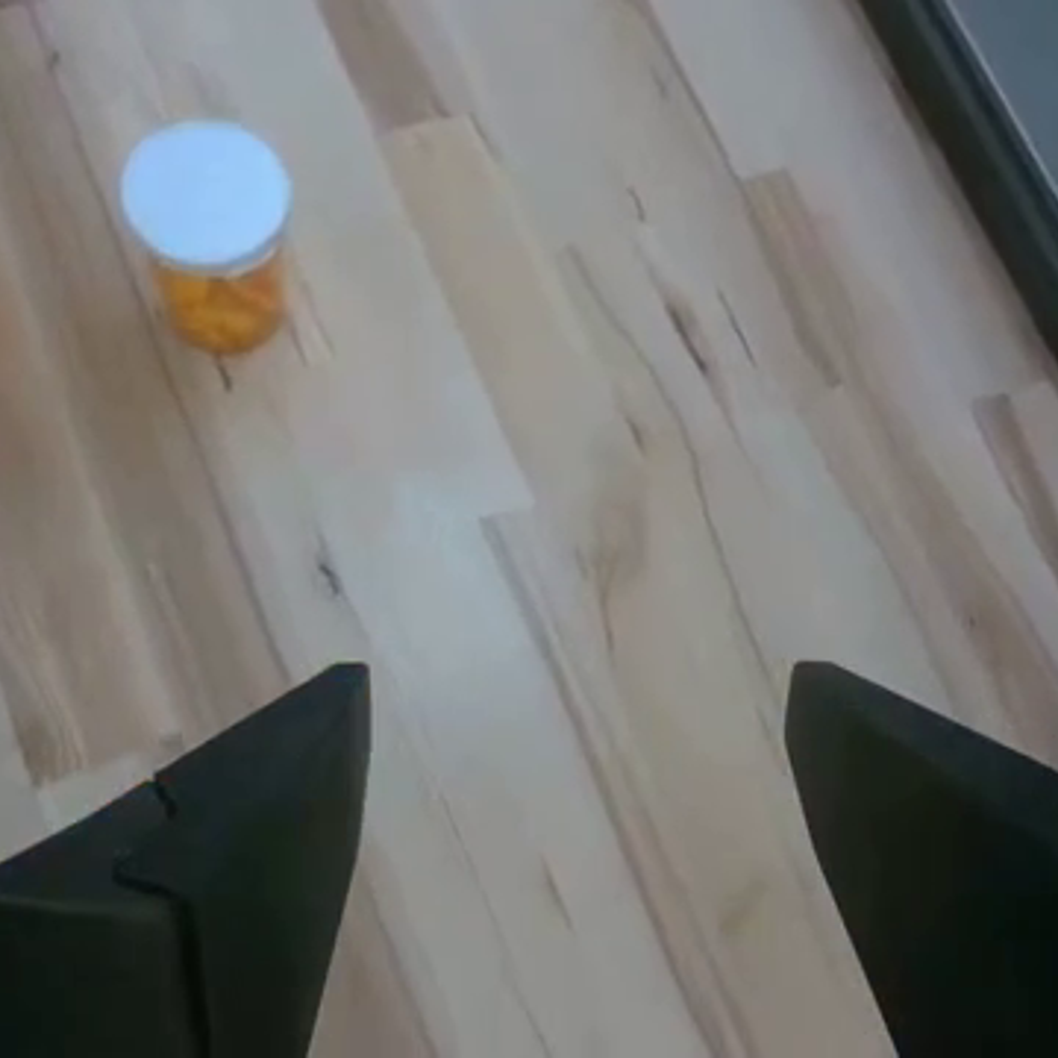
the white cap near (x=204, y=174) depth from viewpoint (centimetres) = 26.0
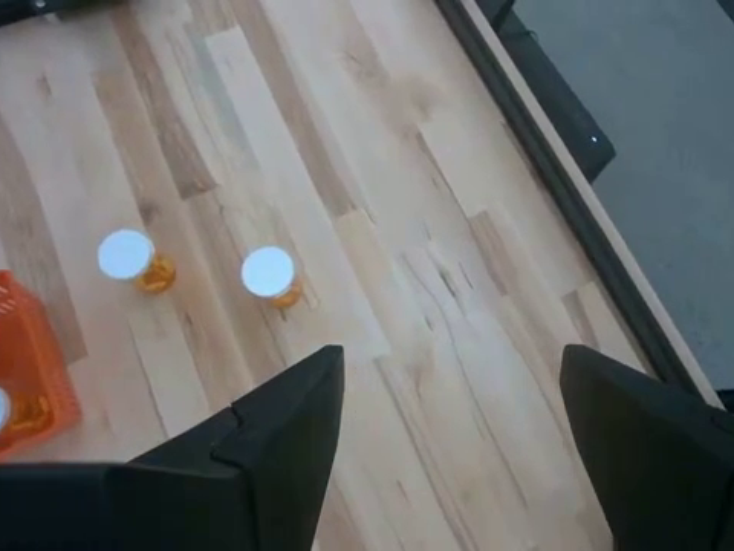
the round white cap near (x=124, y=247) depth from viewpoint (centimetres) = 42.9
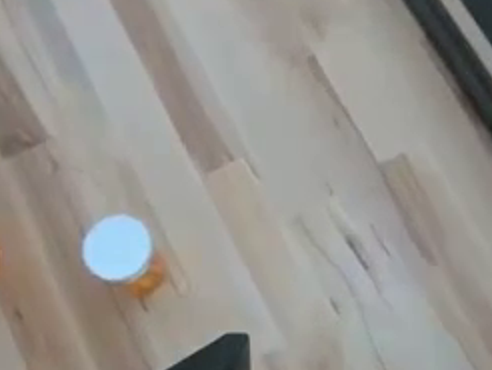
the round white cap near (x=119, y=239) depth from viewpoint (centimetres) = 43.0
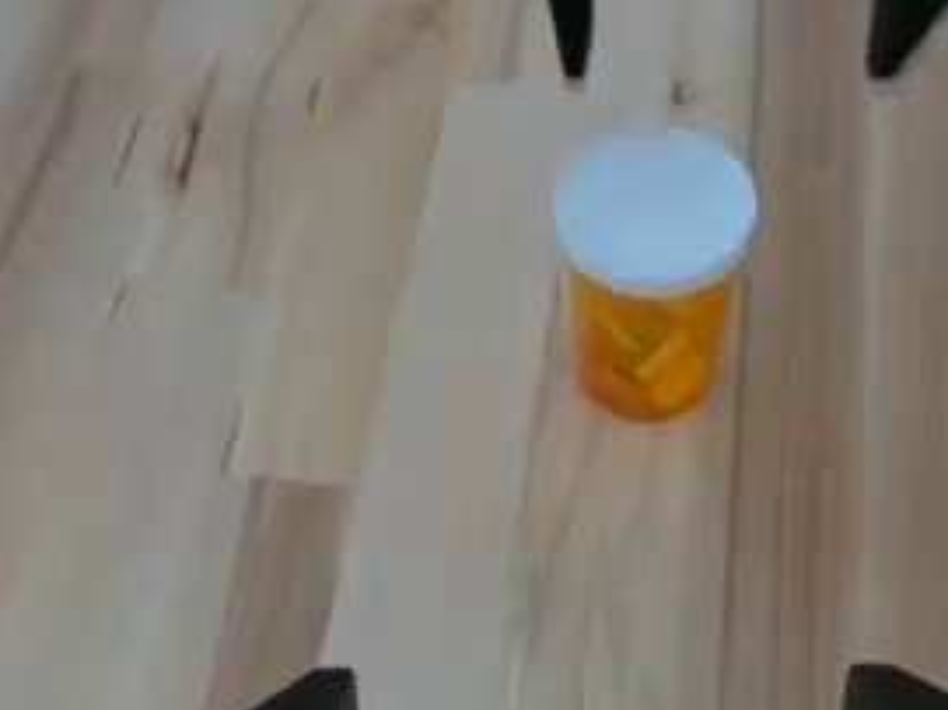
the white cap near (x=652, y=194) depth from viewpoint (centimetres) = 25.7
